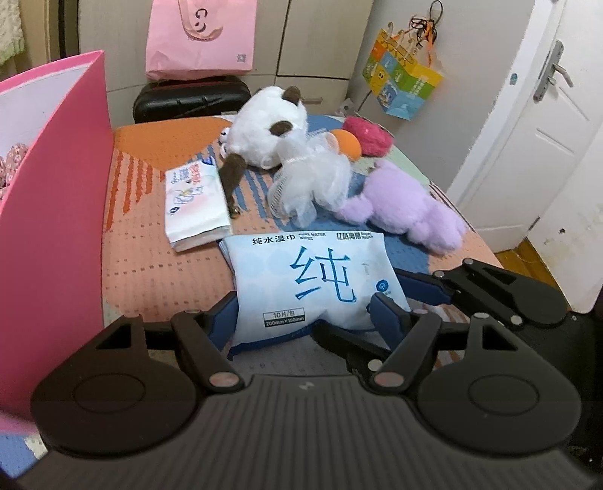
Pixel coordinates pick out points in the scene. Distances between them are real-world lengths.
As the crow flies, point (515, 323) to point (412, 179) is 163 mm.
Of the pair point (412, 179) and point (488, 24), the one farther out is point (488, 24).
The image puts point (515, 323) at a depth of 115 mm.
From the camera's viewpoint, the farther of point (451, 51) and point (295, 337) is point (451, 51).
